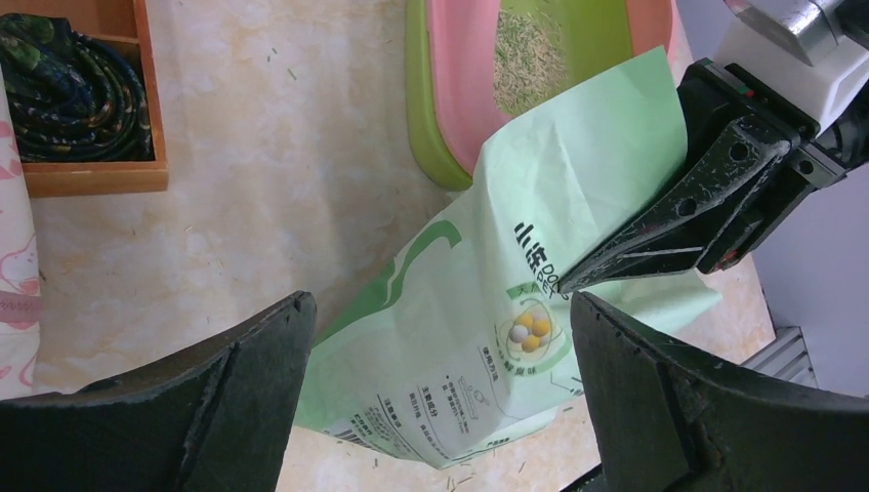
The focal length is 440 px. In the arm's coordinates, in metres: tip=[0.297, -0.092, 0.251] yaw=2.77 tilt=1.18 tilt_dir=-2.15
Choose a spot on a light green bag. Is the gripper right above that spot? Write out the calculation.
Light green bag: pixel (442, 376)
Going straight down, the gripper lands at: (304, 338)
Error right in the picture ≈ 0.047 m
Error up in the picture ≈ -0.025 m
Picture right, in the arm's axes = (cos(yaw), sin(yaw)) = (cos(2.77), sin(2.77)) = (-0.932, 0.363)
Picture up, in the arm's axes = (-sin(yaw), cos(yaw)) = (-0.363, -0.932)
Move = error right · picture right + error up · picture up = 0.047 · (-0.932, 0.363) + (-0.025) · (-0.363, -0.932) = (-0.035, 0.040) m
Target = tip + move = (0.297, -0.092) + (-0.035, 0.040) = (0.262, -0.052) m
Distance to move = √((-0.035)² + 0.040²) = 0.053 m
Lined up (within 0.02 m)? 0.053 ≥ 0.02, so no
